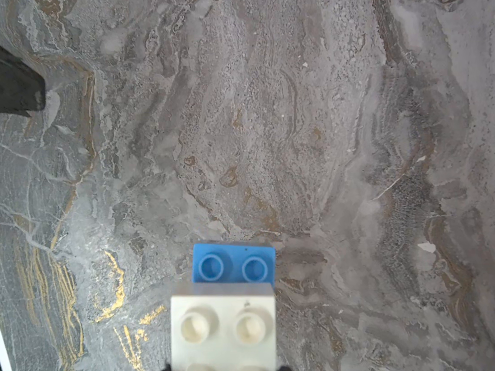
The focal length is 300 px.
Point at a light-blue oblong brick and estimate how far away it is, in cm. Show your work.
Position in the image: (233, 265)
Endpoints: (192, 263), (275, 265)
Span in the image = √((275 - 192)² + (265 - 263)²) = 83 px
True span ≈ 3.0 cm
Depth = focal length × true span / span in the image = 300 × 3.0 / 83 = 10.8 cm
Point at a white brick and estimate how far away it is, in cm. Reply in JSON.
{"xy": [224, 322], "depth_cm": 9.2}
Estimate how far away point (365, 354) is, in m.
0.225
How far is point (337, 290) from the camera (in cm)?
22.8
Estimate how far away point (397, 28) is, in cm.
23.5
